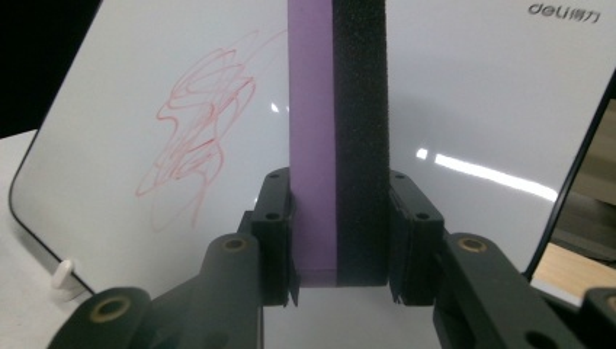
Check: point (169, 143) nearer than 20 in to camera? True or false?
true
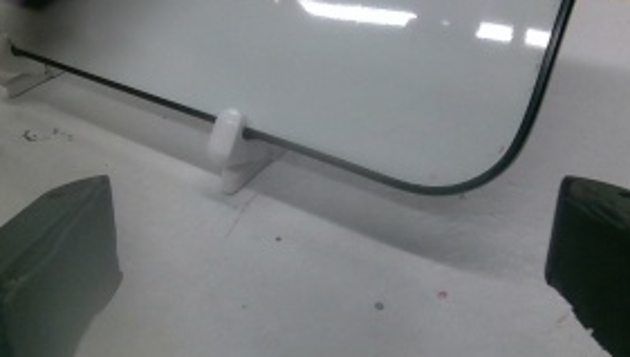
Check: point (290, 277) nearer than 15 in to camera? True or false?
true
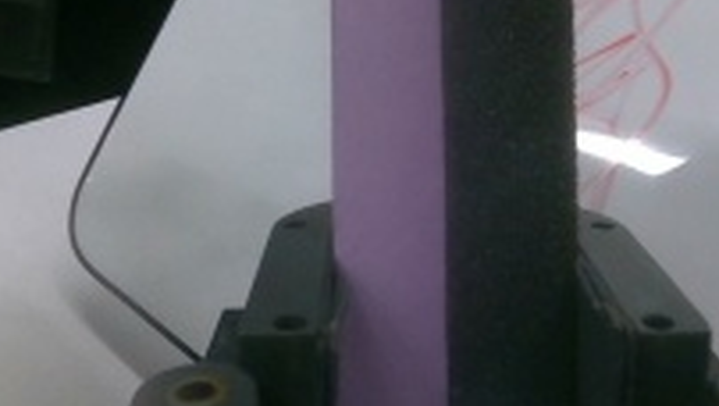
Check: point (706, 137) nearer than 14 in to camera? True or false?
true
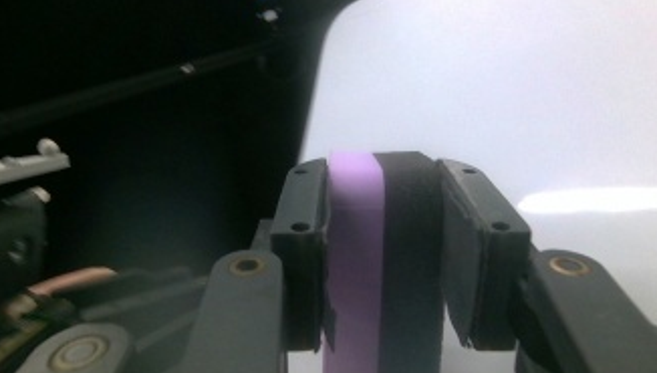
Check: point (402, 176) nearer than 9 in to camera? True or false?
true
